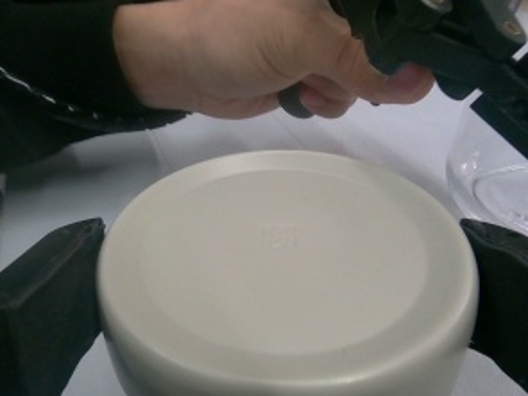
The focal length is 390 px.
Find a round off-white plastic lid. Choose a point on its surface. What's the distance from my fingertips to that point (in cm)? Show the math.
Where the fingertips would meet: at (273, 244), depth ≈ 11.2 cm
Round off-white plastic lid: at (289, 291), depth ≈ 7.2 cm
Ahead = object depth - fingertip depth = 7.2 - 11.2 = -4.0 cm
Right of the fingertips ≈ 0.0 cm
Down from the fingertips ≈ 0.6 cm
Total distance = sqrt(ahead^2 + right^2 + down^2) = sqrt((-4.0)^2 + 0.0^2 + 0.6^2) = 4.0 cm
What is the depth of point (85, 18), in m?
0.18
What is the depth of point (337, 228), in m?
0.08
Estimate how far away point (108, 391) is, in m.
0.15
